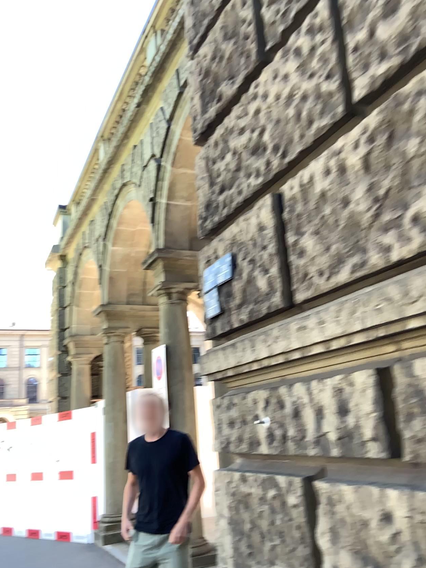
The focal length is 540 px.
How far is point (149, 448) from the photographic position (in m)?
3.68

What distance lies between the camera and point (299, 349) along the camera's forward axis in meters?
1.81

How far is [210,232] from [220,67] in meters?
0.76

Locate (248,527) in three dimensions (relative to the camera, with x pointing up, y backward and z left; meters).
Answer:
(-0.94, -2.09, -0.14)

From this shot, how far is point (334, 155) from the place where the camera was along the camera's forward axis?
1694 mm

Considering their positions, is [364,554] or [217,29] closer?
[364,554]

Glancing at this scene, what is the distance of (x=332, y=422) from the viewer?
1630 mm

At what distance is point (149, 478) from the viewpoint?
365cm

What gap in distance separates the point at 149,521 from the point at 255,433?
1.98m

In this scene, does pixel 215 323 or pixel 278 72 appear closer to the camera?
pixel 278 72

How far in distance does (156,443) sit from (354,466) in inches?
88.9

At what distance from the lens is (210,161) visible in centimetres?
255

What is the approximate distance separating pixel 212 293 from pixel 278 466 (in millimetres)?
822

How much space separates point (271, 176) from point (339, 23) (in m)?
0.58

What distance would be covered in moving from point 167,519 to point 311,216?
101 inches

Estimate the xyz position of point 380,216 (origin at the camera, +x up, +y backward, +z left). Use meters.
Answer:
(0.18, -1.49, -0.46)

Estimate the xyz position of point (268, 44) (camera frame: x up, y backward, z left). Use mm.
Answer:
(931, -2111, -216)

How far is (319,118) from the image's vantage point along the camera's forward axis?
1792mm

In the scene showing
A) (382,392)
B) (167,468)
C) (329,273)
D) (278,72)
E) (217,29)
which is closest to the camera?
(382,392)

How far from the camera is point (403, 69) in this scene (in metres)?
1.45

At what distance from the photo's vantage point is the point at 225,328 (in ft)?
7.54

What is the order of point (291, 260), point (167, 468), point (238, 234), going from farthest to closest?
point (167, 468) > point (238, 234) > point (291, 260)

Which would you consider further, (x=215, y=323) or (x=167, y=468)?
(x=167, y=468)
